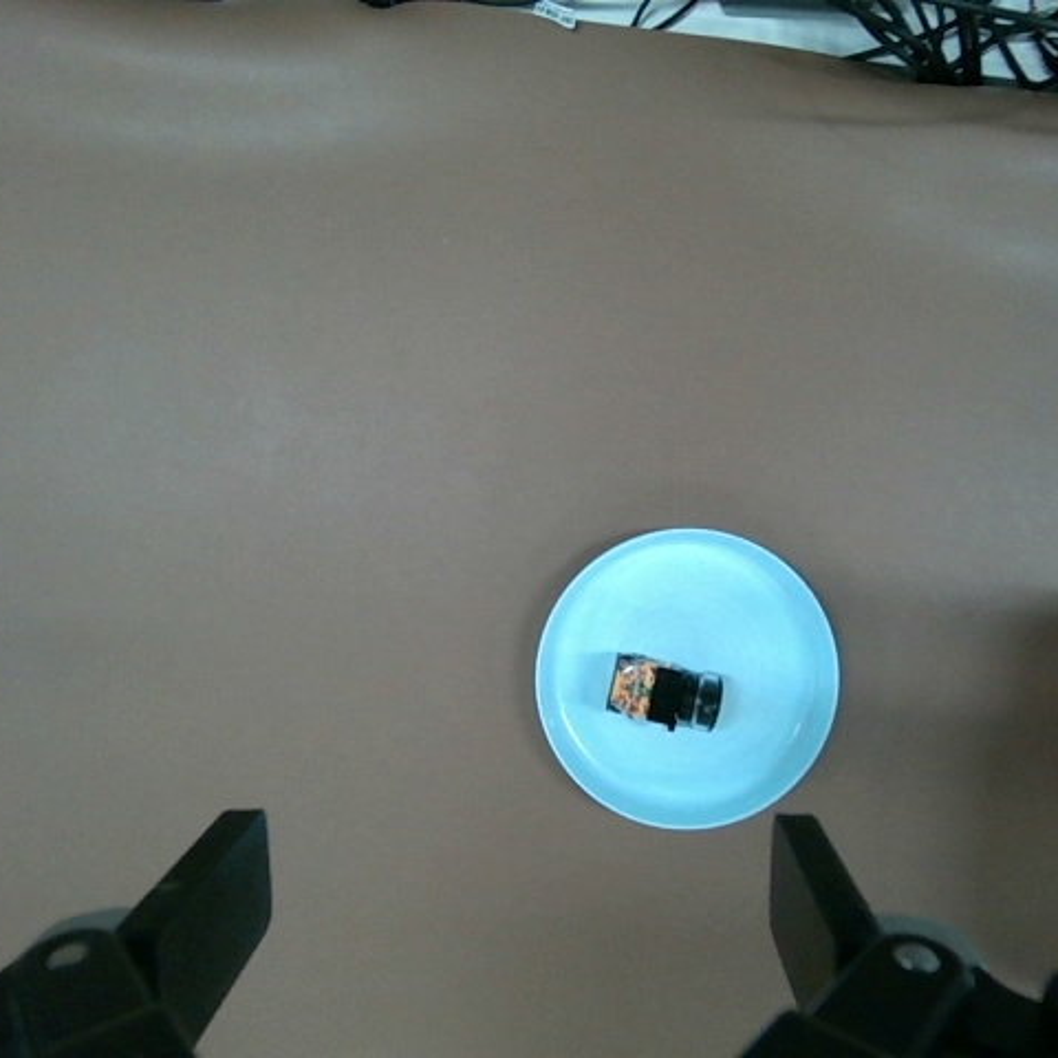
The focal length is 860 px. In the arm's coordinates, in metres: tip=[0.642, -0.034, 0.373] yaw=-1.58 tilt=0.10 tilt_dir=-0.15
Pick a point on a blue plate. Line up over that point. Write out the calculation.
Blue plate: pixel (702, 600)
Spot straight below the gripper: (551, 647)
Error right in the image ≈ 0.096 m
Error up in the image ≈ 0.026 m
Image right, in the arm's axes = (cos(yaw), sin(yaw)) = (cos(-1.58), sin(-1.58)) = (-0.009, -1.000)
Image up, in the arm's axes = (-sin(yaw), cos(yaw)) = (1.000, -0.009)
Move = error right × image right + error up × image up = 0.096 × (-0.009, -1.000) + 0.026 × (1.000, -0.009) = (0.025, -0.096) m
Goal = tip + move = (0.642, -0.034) + (0.025, -0.096) = (0.667, -0.130) m
Distance to move = √(0.025² + (-0.096)²) = 0.099 m
Already lined up (within 0.02 m)? 0.099 ≥ 0.02, so no
